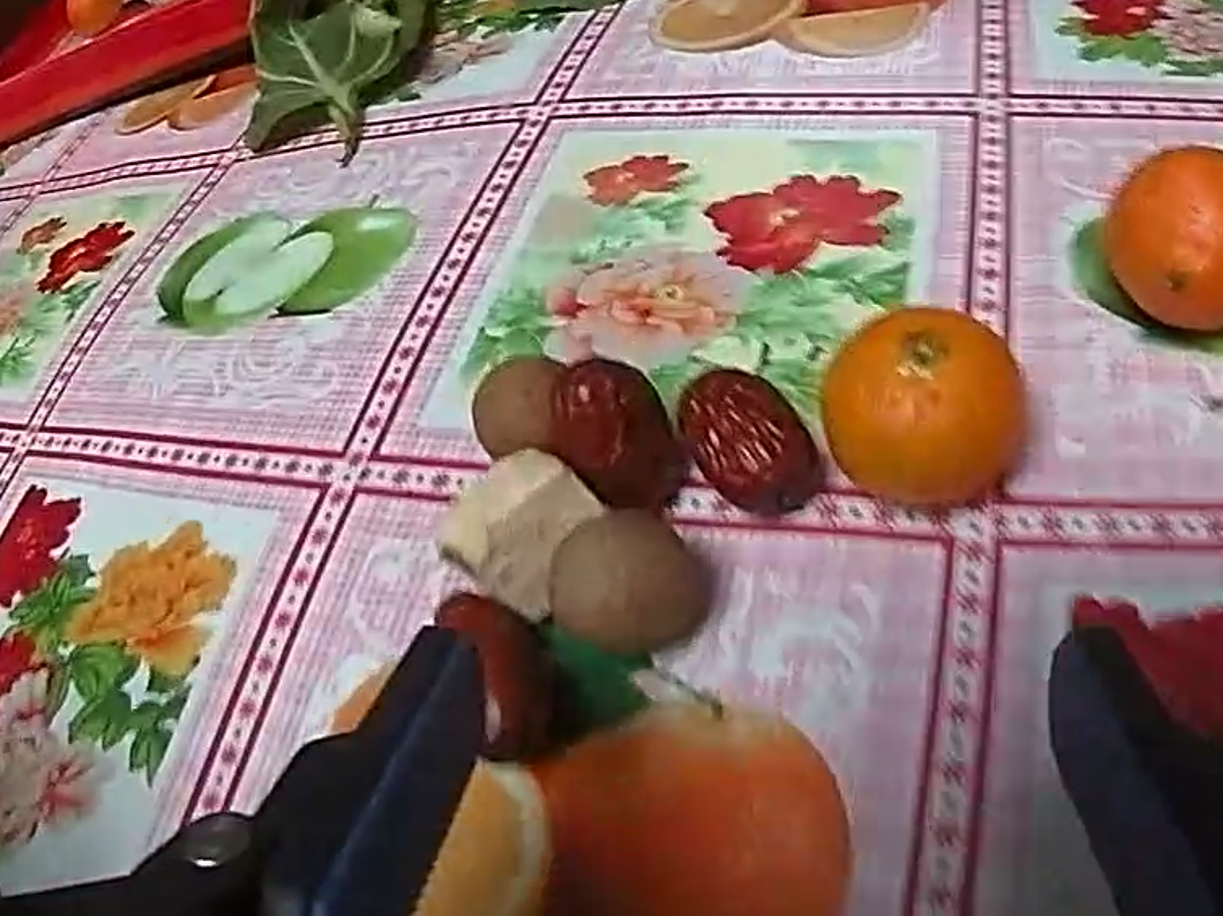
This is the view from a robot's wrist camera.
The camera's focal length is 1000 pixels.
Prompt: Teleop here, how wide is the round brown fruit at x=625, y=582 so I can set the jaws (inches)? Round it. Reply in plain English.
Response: 1 inch or so.

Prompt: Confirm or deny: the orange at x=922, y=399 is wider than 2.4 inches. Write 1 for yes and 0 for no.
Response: 0

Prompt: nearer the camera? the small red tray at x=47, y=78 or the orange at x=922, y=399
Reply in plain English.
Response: The orange is nearer the lens.

